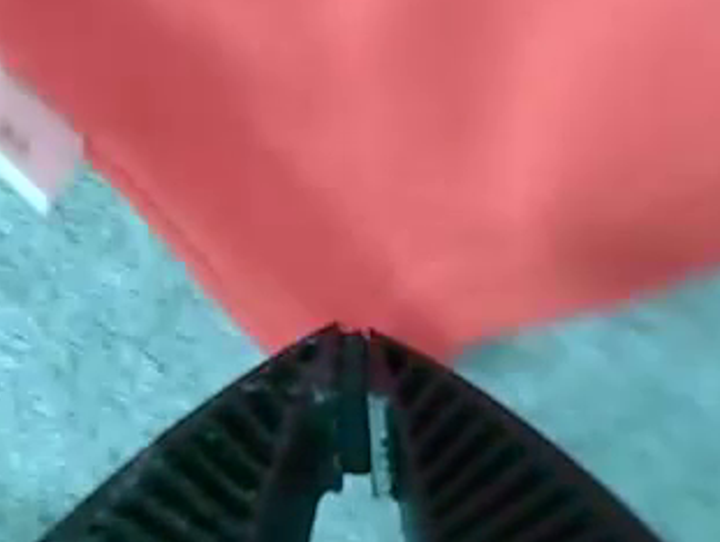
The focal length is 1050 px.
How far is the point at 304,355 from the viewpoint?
0.426ft

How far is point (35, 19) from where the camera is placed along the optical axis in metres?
0.157

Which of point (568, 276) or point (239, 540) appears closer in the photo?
point (239, 540)

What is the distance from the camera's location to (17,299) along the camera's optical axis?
201 mm

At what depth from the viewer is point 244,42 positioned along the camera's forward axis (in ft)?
0.503

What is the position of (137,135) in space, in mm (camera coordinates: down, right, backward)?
(-21, -35, -164)

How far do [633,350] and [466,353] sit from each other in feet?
0.095

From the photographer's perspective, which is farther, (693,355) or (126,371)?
(126,371)

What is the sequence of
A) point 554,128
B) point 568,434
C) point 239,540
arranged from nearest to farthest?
1. point 239,540
2. point 554,128
3. point 568,434

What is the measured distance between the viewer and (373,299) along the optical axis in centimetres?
17.7

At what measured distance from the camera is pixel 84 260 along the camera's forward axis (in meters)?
0.193

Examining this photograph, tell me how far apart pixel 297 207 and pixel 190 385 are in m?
0.053

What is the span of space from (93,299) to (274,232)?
44mm

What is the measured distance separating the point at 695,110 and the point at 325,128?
0.054 m

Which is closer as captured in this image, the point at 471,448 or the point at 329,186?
the point at 471,448

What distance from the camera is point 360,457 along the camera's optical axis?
128 mm

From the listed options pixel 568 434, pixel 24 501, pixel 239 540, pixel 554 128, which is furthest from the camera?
pixel 24 501

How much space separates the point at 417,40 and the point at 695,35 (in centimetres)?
3.8

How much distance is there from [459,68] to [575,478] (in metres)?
0.067

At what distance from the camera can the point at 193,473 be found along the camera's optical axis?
108mm

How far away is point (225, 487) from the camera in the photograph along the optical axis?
10.5cm

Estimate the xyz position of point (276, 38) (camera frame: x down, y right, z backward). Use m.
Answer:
(-0.034, -0.012, -0.152)

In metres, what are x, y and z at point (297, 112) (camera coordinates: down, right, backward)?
(-0.024, -0.009, -0.158)
